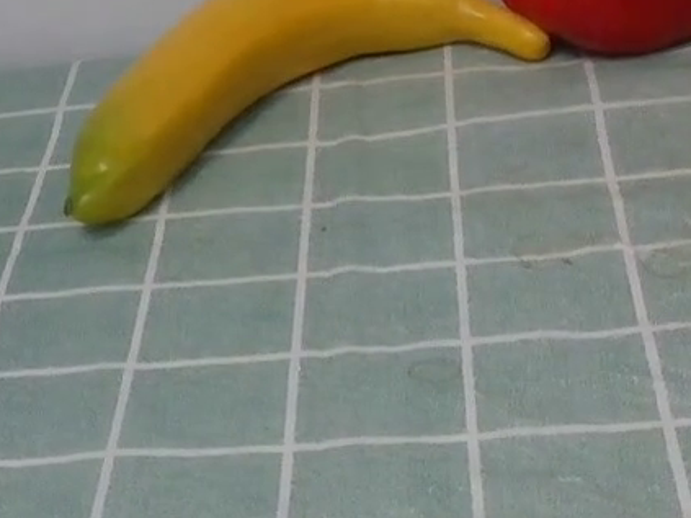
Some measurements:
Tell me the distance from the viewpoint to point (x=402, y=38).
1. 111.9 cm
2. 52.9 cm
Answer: 2. 52.9 cm
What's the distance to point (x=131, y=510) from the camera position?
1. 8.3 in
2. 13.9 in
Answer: 2. 13.9 in
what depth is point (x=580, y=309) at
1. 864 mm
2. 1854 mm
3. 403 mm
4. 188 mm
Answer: 3. 403 mm
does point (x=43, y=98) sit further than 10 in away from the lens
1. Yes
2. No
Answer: 1. Yes
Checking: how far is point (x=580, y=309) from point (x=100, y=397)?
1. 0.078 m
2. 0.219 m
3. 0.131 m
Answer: 3. 0.131 m
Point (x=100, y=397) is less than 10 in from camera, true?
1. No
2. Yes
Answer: 1. No
